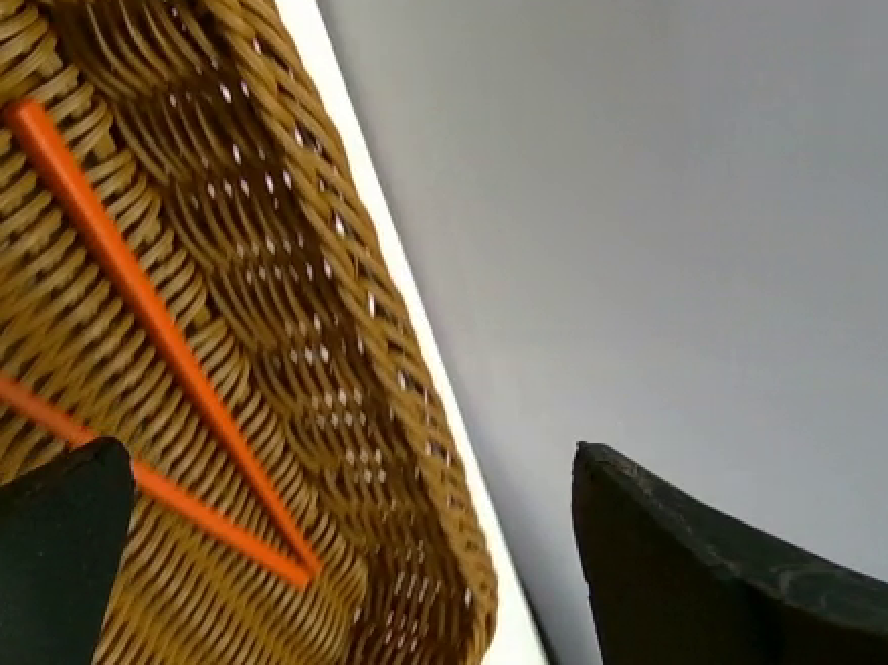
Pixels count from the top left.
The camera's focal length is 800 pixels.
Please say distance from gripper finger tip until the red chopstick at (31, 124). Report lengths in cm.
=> Estimated at 10.5 cm.
